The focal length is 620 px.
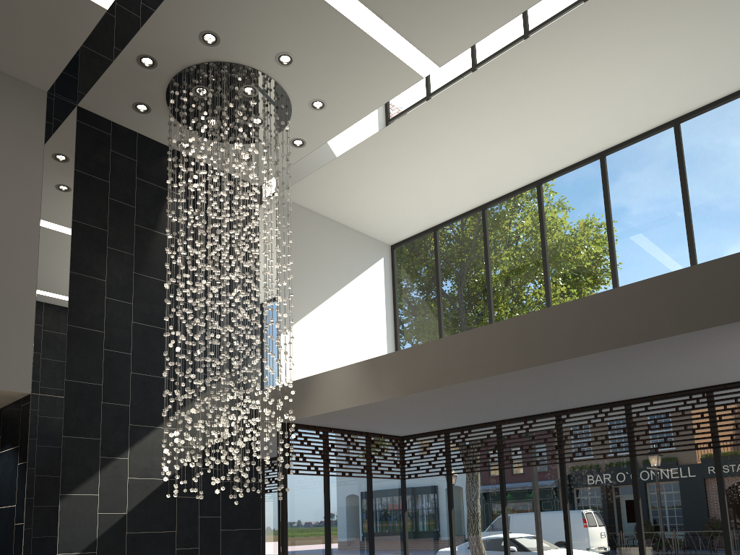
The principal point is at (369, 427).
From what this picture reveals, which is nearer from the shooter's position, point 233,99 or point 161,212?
point 233,99

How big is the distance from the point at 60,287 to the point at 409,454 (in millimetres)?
5227

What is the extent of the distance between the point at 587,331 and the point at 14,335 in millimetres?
5165

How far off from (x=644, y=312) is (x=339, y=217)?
543 centimetres

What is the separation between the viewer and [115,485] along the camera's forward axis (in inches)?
248

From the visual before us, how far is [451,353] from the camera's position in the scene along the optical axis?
614cm

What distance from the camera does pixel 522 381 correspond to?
606cm

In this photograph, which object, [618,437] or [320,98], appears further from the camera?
[618,437]

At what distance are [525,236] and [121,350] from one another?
17.5 ft

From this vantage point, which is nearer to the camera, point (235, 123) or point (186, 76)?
point (186, 76)

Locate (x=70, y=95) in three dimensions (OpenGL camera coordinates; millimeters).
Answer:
(-3075, 3410, -6397)

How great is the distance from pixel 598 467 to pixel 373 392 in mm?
2865

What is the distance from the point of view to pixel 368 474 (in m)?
8.94

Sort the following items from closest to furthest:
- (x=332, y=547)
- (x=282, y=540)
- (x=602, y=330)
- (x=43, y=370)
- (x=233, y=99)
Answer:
(x=602, y=330) → (x=43, y=370) → (x=233, y=99) → (x=282, y=540) → (x=332, y=547)

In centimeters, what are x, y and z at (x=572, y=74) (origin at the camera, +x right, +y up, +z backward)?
(207, 359, -635)

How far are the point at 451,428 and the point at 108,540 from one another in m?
4.73

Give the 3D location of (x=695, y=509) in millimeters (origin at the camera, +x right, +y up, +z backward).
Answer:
(3457, -870, -6617)

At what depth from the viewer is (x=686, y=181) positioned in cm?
697

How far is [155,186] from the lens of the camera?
7.10m

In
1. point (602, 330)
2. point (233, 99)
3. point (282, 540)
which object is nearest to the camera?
point (602, 330)

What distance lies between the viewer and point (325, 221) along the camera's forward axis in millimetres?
9053

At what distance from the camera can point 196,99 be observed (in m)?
6.00

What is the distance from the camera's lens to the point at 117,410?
253 inches
